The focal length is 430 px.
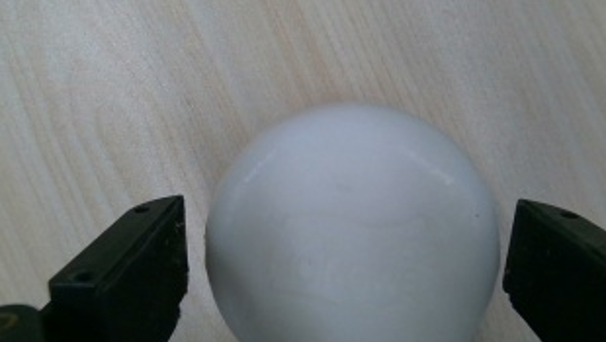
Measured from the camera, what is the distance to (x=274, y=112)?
123 millimetres

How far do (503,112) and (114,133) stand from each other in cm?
11.2

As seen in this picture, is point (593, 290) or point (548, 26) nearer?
point (593, 290)

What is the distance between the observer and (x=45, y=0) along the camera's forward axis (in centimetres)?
12.2

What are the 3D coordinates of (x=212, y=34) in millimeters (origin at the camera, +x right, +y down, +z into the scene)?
(-26, -39, 122)

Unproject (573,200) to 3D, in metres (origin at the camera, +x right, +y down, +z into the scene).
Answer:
(0.078, 0.009, 0.122)

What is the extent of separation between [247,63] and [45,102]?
0.197ft

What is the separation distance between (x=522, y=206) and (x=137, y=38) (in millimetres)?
109

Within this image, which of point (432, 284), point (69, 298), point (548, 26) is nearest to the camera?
point (69, 298)

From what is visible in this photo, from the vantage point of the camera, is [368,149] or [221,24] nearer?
[368,149]

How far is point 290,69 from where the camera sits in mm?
122

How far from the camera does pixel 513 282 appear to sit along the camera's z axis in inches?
3.55

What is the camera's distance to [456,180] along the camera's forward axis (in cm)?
8.9

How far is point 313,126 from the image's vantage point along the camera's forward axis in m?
0.09

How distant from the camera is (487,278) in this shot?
8.9cm

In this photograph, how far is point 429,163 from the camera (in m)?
0.09

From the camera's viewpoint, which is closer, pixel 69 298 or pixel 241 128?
pixel 69 298

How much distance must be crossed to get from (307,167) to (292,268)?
0.02m

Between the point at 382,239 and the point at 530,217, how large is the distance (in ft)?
0.10

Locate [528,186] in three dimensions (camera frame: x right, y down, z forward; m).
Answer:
(0.065, 0.005, 0.122)

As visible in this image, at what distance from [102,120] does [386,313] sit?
95 millimetres

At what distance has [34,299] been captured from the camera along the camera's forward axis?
12.8 cm

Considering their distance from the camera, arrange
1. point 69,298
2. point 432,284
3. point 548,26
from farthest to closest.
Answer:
1. point 548,26
2. point 432,284
3. point 69,298
